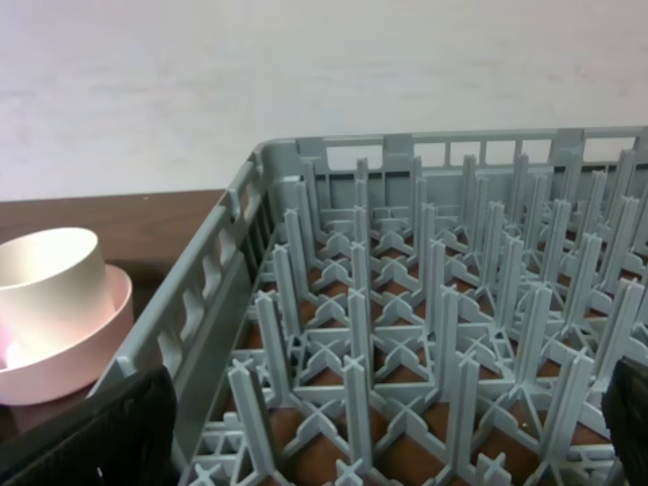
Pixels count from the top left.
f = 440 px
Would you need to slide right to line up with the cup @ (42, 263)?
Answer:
no
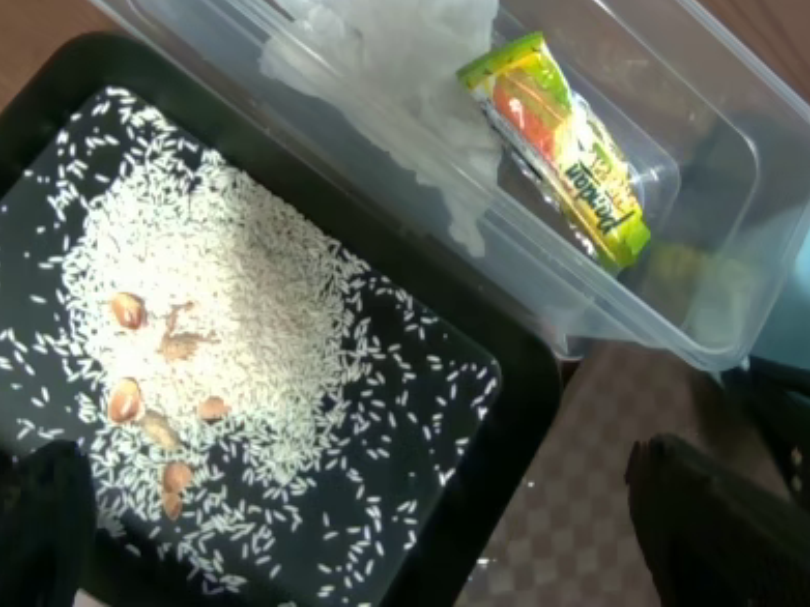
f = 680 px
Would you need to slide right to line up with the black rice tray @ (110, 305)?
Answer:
no
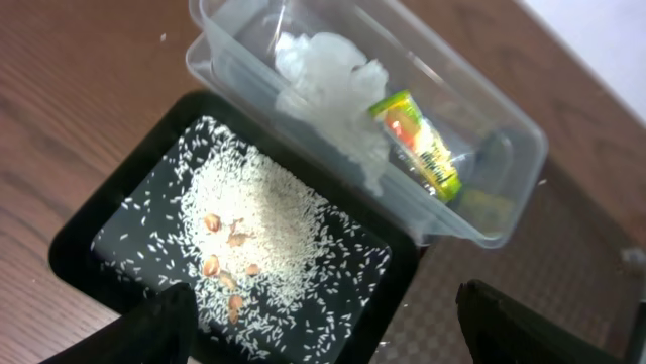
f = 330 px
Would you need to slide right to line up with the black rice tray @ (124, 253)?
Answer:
no
